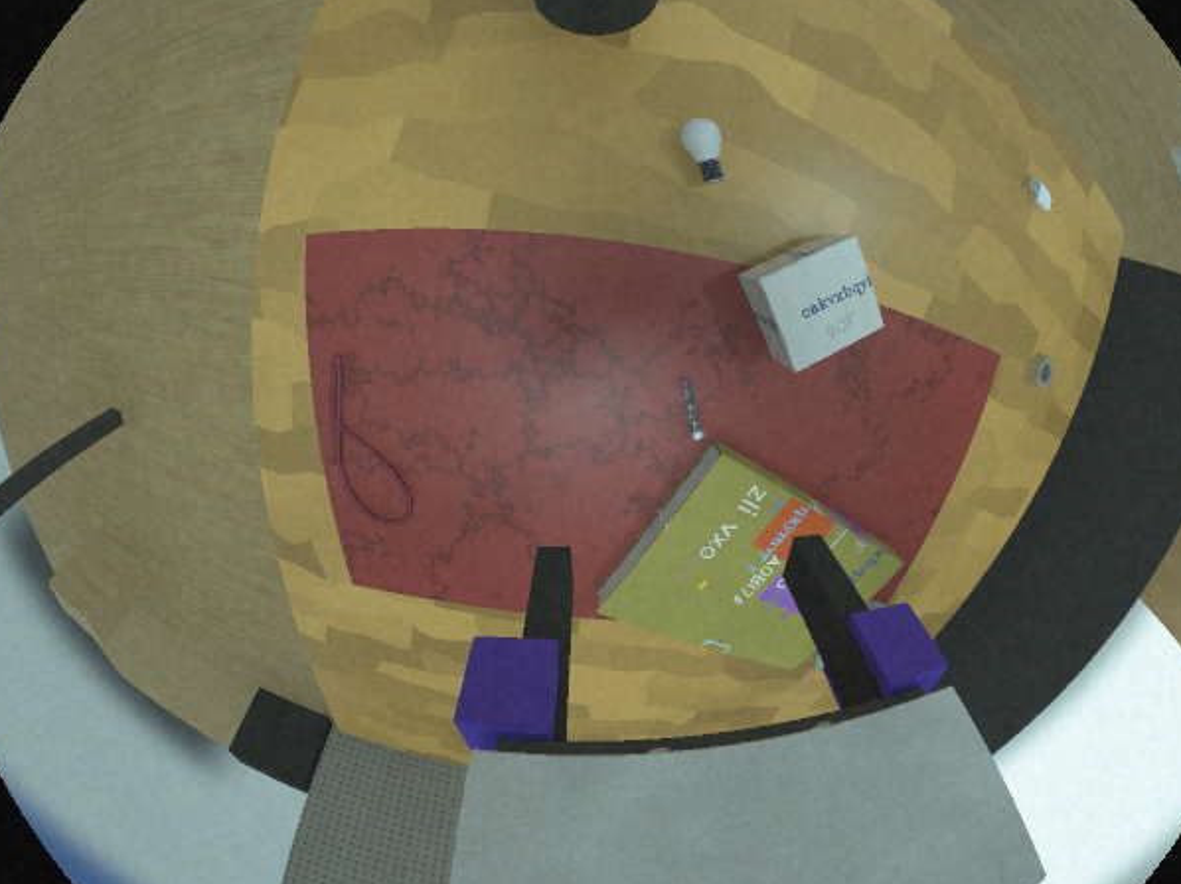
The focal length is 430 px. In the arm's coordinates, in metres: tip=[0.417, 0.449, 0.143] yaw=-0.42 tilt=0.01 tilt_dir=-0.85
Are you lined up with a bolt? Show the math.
Bolt: at (692, 411)
Going straight down, the gripper lands at: (644, 419)
Offset right in the image ≈ 0.026 m
Offset up in the image ≈ 0.007 m
Image right, in the arm's axes = (cos(yaw), sin(yaw)) = (cos(-0.42), sin(-0.42)) = (0.913, -0.408)
Image up, in the arm's axes = (-sin(yaw), cos(yaw)) = (0.408, 0.913)
Move = offset right * image right + offset up * image up = 0.026 * (0.913, -0.408) + 0.007 * (0.408, 0.913) = (0.027, -0.004) m
New position = tip + move = (0.417, 0.449) + (0.027, -0.004) = (0.444, 0.445) m
Length of the move = sqrt(0.027^2 + (-0.004)^2) = 0.027 m
Lined up (within 0.02 m)? 0.027 >= 0.02, so no
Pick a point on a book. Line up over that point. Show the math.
Book: at (735, 561)
Going straight down, the gripper lands at: (644, 419)
Offset right in the image ≈ 0.063 m
Offset up in the image ≈ -0.094 m
Image right, in the arm's axes = (cos(yaw), sin(yaw)) = (cos(-0.42), sin(-0.42)) = (0.913, -0.408)
Image up, in the arm's axes = (-sin(yaw), cos(yaw)) = (0.408, 0.913)
Move = offset right * image right + offset up * image up = 0.063 * (0.913, -0.408) + (-0.094) * (0.408, 0.913) = (0.019, -0.112) m
New position = tip + move = (0.417, 0.449) + (0.019, -0.112) = (0.436, 0.337) m
Length of the move = sqrt(0.019^2 + (-0.112)^2) = 0.114 m
Lined up already (within 0.02 m)? 0.114 >= 0.02, so no
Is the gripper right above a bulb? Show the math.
Bulb: at (704, 147)
Going straight down, the gripper lands at: (644, 419)
Offset right in the image ≈ 0.023 m
Offset up in the image ≈ 0.148 m
Image right, in the arm's axes = (cos(yaw), sin(yaw)) = (cos(-0.42), sin(-0.42)) = (0.913, -0.408)
Image up, in the arm's axes = (-sin(yaw), cos(yaw)) = (0.408, 0.913)
Move = offset right * image right + offset up * image up = 0.023 * (0.913, -0.408) + 0.148 * (0.408, 0.913) = (0.081, 0.126) m
New position = tip + move = (0.417, 0.449) + (0.081, 0.126) = (0.498, 0.575) m
Length of the move = sqrt(0.081^2 + 0.126^2) = 0.150 m
Lined up (within 0.02 m)? 0.150 >= 0.02, so no
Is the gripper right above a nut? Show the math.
Nut: at (1035, 368)
Going straight down, the gripper lands at: (644, 419)
Offset right in the image ≈ 0.333 m
Offset up in the image ≈ 0.054 m
Image right, in the arm's axes = (cos(yaw), sin(yaw)) = (cos(-0.42), sin(-0.42)) = (0.913, -0.408)
Image up, in the arm's axes = (-sin(yaw), cos(yaw)) = (0.408, 0.913)
Move = offset right * image right + offset up * image up = 0.333 * (0.913, -0.408) + 0.054 * (0.408, 0.913) = (0.326, -0.087) m
New position = tip + move = (0.417, 0.449) + (0.326, -0.087) = (0.743, 0.362) m
Length of the move = sqrt(0.326^2 + (-0.087)^2) = 0.337 m
Lined up (within 0.02 m)? 0.337 >= 0.02, so no
